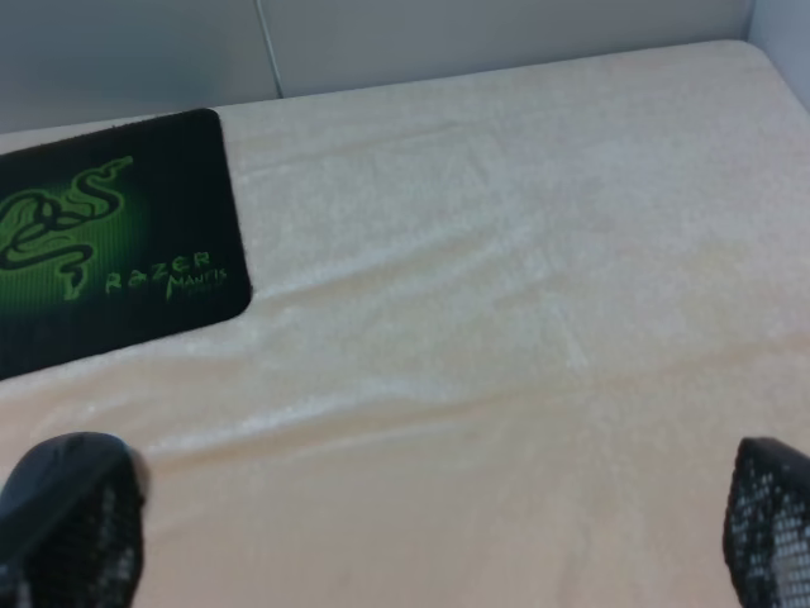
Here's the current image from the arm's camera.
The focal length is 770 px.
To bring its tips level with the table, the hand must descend 10.1 in.
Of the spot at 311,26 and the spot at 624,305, the spot at 624,305 is lower.
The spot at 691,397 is 0.0 in above the table.
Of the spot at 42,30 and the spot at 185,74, the spot at 42,30 is higher.
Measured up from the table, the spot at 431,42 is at 1.2 in.
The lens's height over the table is 14.4 in.
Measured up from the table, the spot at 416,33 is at 1.6 in.
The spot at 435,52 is 0.9 in above the table.
